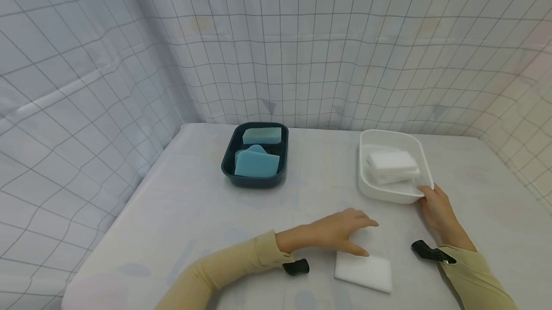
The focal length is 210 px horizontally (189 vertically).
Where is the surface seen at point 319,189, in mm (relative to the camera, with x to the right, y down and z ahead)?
(90, 99, 538)

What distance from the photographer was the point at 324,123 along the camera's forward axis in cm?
78.0

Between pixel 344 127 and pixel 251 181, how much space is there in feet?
1.419

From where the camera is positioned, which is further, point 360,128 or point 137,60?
point 360,128

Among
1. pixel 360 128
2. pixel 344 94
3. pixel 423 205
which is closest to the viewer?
pixel 423 205

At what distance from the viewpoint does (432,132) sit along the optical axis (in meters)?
0.750

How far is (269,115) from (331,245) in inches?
20.76

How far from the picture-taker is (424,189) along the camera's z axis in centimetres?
45.7

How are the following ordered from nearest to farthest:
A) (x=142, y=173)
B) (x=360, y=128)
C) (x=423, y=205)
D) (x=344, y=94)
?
(x=423, y=205)
(x=142, y=173)
(x=344, y=94)
(x=360, y=128)

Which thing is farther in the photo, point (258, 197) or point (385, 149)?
point (385, 149)

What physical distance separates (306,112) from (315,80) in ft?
0.415

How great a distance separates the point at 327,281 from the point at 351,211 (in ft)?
0.505

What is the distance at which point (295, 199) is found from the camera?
51.2 cm

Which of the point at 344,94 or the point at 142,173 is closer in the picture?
the point at 142,173

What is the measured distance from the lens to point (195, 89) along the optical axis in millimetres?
660

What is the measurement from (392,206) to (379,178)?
80 mm

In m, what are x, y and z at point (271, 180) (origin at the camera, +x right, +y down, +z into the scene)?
(-0.036, 0.076, 0.559)

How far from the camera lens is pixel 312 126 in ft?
2.582

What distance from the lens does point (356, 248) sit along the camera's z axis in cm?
37.1

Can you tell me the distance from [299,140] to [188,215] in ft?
1.344

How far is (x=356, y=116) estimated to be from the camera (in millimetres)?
720

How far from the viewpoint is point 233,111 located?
73.2 cm

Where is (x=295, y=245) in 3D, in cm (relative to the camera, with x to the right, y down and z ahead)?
(1.9, 17.0, 35.1)
